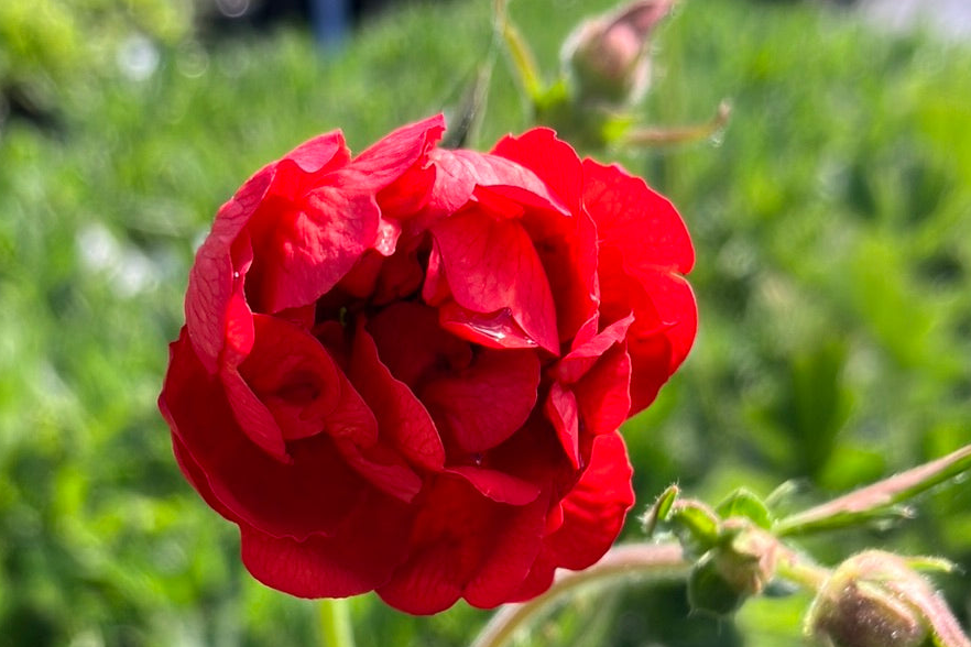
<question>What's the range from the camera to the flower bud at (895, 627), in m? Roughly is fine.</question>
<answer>0.14m</answer>
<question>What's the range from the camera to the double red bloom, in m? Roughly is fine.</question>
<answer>0.13m</answer>
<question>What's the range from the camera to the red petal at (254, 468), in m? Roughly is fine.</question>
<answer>0.13m</answer>
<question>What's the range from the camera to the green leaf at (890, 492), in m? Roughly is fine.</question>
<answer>0.15m</answer>
